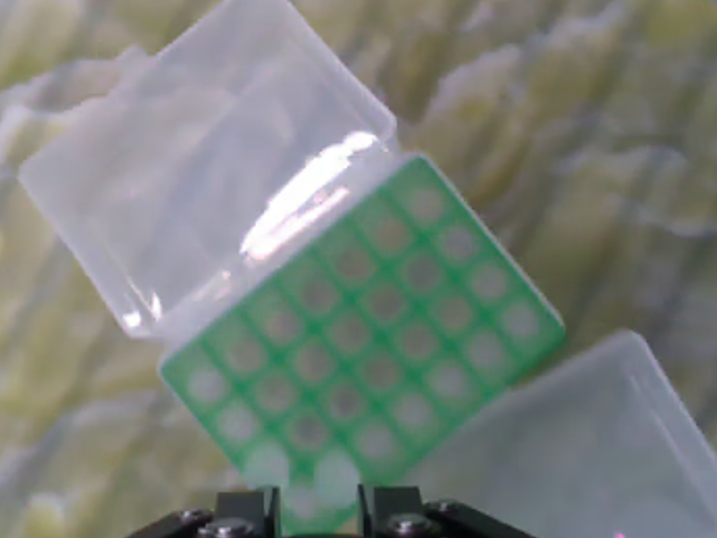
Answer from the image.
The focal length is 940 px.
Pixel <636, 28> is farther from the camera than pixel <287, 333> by 13.9 centimeters.
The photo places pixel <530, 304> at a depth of 33.2 centimeters.
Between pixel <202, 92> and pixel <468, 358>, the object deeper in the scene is pixel <202, 92>.
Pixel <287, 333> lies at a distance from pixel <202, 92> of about 17.4 centimeters.
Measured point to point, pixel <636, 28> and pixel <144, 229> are 26.2 centimeters apart.
